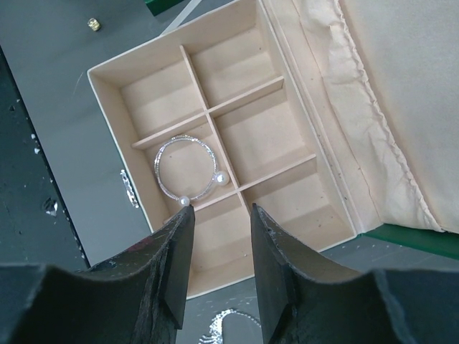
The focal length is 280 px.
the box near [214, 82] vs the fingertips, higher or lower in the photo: higher
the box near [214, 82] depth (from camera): 0.30 metres
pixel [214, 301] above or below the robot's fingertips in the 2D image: below
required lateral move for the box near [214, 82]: left
